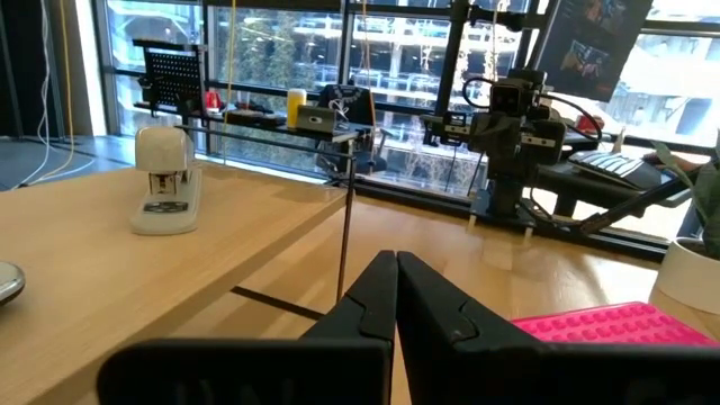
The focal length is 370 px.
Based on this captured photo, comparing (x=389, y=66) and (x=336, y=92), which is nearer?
(x=336, y=92)

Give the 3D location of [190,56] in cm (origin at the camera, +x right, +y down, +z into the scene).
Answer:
(-104.5, -90.6, 219.0)

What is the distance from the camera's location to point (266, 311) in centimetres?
38.9

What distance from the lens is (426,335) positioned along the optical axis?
7.3 centimetres

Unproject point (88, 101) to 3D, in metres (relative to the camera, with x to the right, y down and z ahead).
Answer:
(-3.139, -1.195, 4.114)

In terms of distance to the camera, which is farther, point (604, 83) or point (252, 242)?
point (604, 83)

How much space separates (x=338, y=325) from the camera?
6.3cm

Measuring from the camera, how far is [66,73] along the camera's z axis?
389.0cm

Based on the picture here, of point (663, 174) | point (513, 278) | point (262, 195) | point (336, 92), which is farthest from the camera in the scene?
point (336, 92)

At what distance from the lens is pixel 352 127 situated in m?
2.543

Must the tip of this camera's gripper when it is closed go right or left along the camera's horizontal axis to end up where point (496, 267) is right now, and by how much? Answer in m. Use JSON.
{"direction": "right", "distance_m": 0.193}

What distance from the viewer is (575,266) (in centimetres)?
59.1

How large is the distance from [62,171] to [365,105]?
8.787 feet

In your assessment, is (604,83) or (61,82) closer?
(604,83)

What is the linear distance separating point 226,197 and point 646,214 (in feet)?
2.760

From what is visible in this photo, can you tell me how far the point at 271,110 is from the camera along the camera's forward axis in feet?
8.433

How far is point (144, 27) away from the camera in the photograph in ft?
12.748

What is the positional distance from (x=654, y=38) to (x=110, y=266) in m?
4.009

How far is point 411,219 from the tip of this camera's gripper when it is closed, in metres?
0.601

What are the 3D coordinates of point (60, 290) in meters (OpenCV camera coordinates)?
(-0.129, 0.036, 0.153)

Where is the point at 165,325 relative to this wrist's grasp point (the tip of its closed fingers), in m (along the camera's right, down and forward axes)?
(-0.092, 0.030, 0.040)

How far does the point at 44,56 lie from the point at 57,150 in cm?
98.0

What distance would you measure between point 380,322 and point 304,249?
0.483 meters

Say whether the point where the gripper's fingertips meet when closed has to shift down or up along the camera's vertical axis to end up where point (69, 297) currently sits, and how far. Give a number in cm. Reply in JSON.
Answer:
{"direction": "down", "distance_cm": 1.9}

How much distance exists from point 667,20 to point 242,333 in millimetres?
3976

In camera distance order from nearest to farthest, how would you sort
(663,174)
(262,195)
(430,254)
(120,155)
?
(262,195)
(430,254)
(663,174)
(120,155)

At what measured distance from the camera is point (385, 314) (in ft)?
0.221
